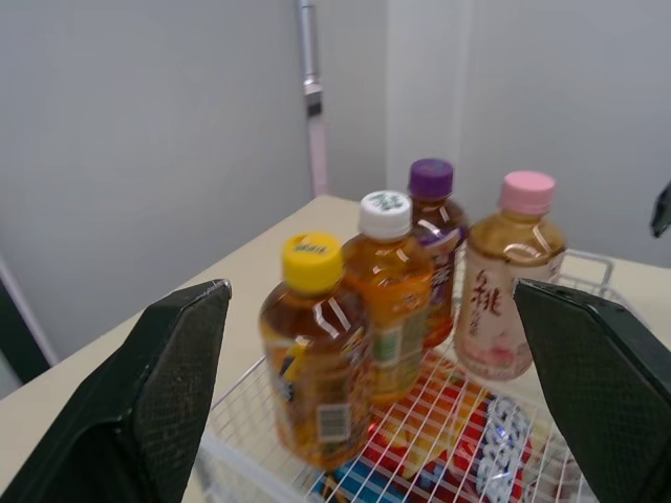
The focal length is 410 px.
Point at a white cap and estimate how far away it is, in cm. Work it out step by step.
Position in the image: (385, 215)
Endpoints: (360, 215), (411, 215)
Size in pixels = 411 − 360 = 51 px
Real size ≈ 2.9 cm
Depth = focal length × real size ÷ size in pixels = 410 × 2.9 ÷ 51 = 23.3 cm
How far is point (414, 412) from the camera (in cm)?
35.5
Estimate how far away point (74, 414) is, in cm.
5.7
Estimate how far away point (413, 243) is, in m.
0.252
